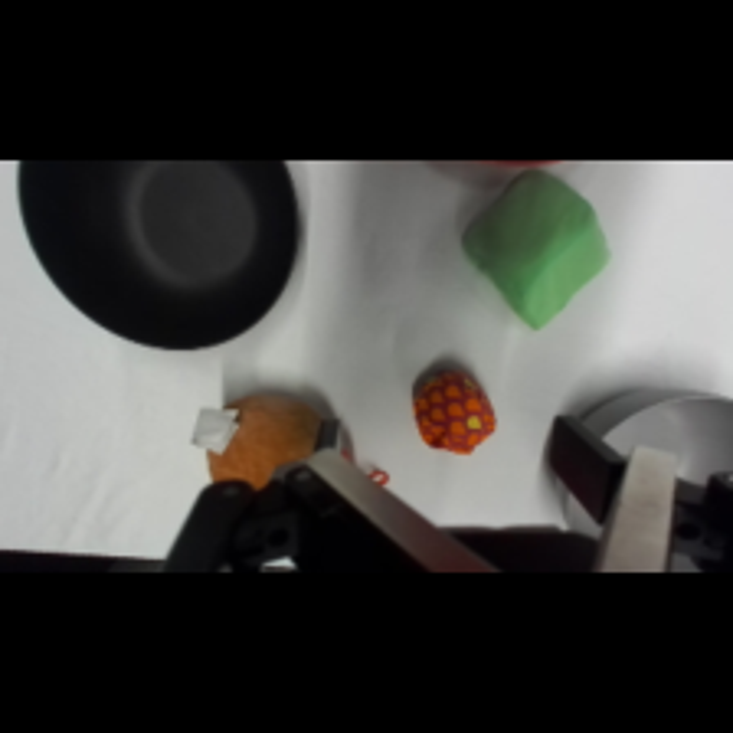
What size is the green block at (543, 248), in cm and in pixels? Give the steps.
Physical size ≈ 9.8 cm
Edges: (494, 199), (582, 287)
Size in the image = √((582 − 494)² + (287 − 199)²) = 124 px
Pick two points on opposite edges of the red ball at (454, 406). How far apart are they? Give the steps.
Physical size ≈ 6.1 cm
Edges: (416, 426), (484, 392)
Size in the image = √((484 − 416)² + (426 − 392)²) = 76 px
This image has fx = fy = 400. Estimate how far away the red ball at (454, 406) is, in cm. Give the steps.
Distance = focal length × physical size / size in the image = 400 × 6.1 / 76 = 32.1 cm
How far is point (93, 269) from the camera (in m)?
0.288
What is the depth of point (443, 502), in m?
0.396
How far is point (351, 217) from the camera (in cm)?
31.5
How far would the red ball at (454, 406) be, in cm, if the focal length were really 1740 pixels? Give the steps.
Distance = focal length × physical size / size in the image = 1740 × 6.1 / 76 = 139.7 cm
